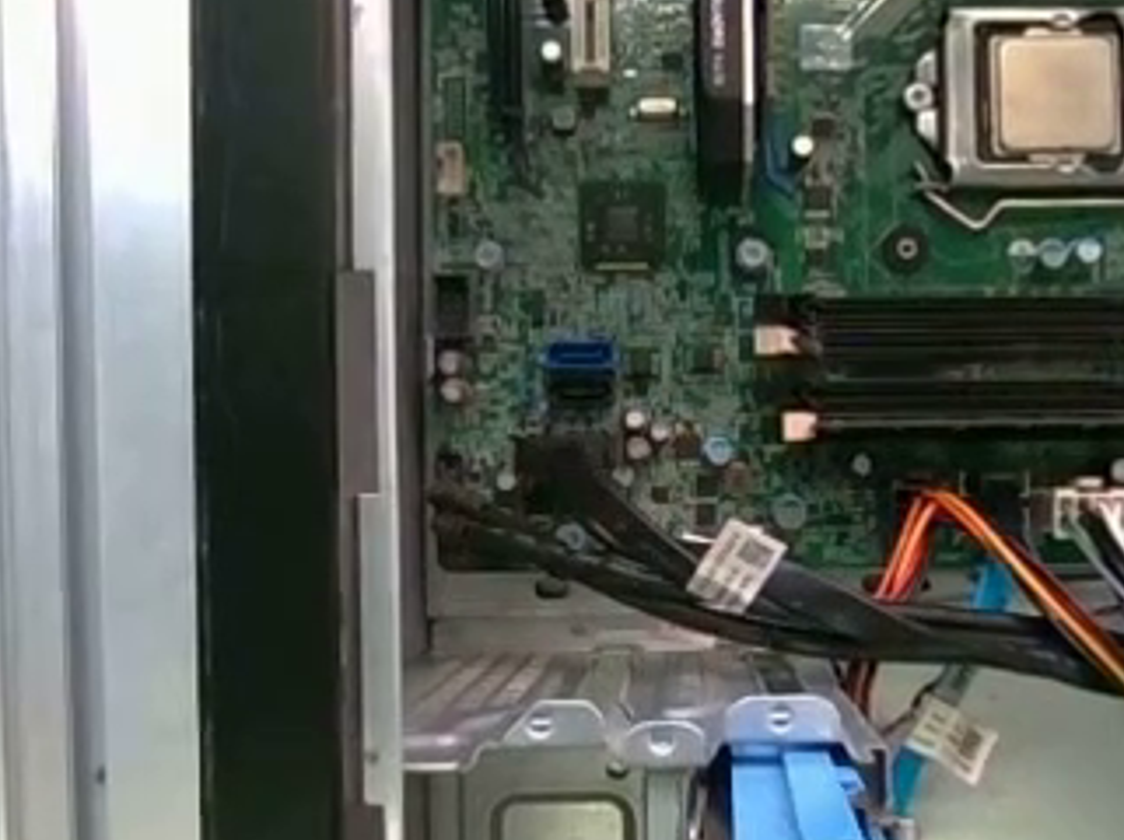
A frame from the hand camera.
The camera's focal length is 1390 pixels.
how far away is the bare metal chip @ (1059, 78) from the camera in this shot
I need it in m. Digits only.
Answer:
0.348
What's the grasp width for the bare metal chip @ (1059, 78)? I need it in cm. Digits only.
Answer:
3.4
